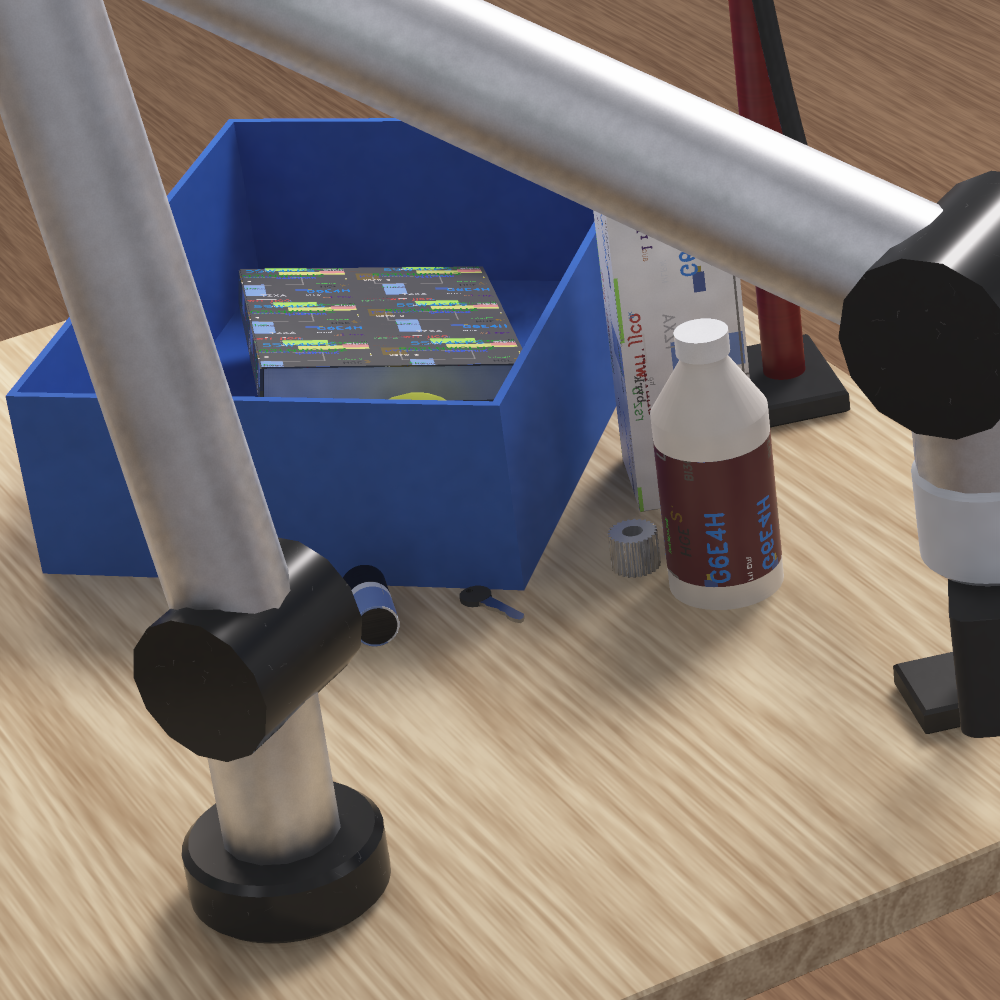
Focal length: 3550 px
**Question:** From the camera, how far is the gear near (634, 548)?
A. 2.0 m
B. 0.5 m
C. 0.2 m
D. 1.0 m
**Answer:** A.

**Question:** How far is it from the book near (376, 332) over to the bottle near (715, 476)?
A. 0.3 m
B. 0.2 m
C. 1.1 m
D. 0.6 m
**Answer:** A.

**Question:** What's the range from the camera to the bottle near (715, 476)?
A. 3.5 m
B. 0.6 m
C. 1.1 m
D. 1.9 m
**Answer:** D.

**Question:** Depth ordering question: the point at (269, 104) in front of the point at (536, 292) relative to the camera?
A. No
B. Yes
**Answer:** A.

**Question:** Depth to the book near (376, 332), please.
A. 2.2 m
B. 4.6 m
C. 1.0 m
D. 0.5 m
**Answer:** A.

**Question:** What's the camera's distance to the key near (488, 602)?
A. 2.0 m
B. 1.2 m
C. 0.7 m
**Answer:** A.

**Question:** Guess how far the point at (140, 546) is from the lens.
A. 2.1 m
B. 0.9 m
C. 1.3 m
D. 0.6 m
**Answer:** A.

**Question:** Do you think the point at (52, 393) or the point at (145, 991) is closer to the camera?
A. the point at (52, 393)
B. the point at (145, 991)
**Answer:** B.

